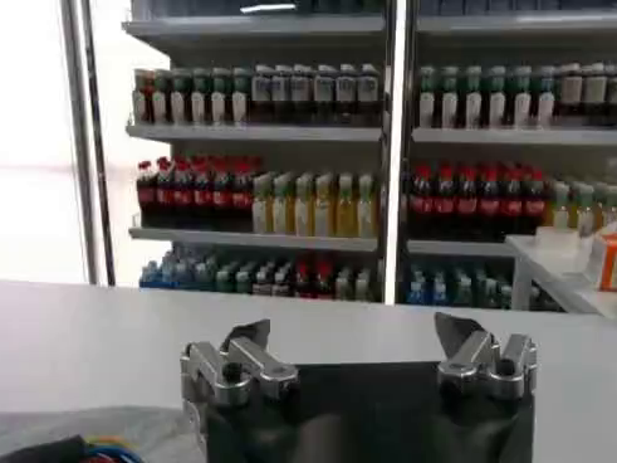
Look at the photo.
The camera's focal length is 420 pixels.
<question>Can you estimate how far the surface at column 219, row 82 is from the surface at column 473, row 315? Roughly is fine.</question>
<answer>around 1.2 m</answer>
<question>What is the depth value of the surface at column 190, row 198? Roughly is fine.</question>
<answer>around 1.5 m</answer>
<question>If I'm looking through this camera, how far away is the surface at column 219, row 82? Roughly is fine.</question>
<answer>around 1.4 m</answer>
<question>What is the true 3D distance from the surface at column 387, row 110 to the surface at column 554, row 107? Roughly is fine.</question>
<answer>around 0.5 m</answer>
